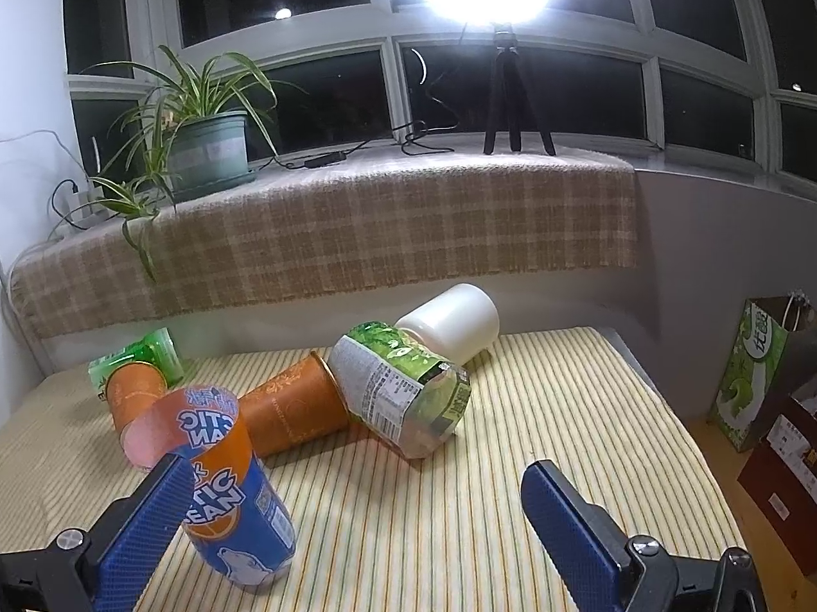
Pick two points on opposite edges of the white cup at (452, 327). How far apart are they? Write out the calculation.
Actual size ≈ 7.1 cm
Edges: (433, 297), (471, 358)
Apparent size = √((471 - 433)² + (358 - 297)²) = 72 px
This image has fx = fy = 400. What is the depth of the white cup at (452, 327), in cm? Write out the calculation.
Depth = focal length × actual size / apparent size = 400 × 7.1 / 72 = 39.4 cm
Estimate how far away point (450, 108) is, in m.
1.01
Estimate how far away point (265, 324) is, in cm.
49.4
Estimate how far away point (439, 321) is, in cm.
36.5
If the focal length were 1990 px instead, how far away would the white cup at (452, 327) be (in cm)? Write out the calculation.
Depth = focal length × actual size / apparent size = 1990 × 7.1 / 72 = 196.2 cm
